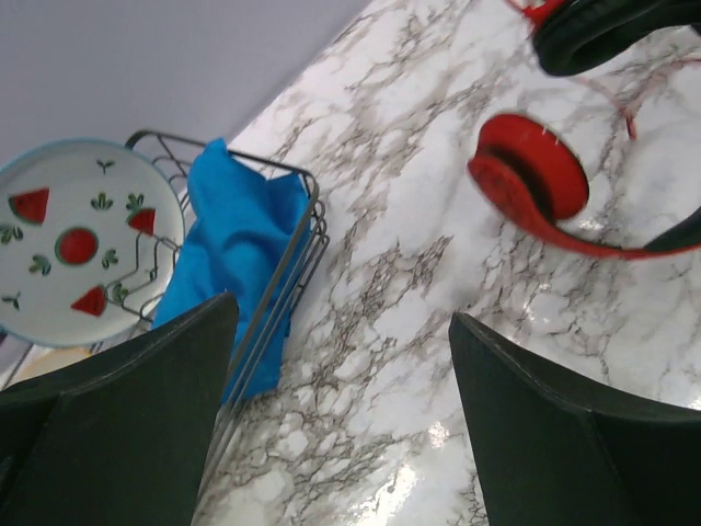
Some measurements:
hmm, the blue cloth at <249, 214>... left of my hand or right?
left
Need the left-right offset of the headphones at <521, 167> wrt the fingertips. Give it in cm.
right: 10.8 cm
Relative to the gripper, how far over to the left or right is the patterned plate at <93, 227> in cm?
left: 25.3 cm
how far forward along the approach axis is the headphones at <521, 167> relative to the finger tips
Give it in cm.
13.1 cm
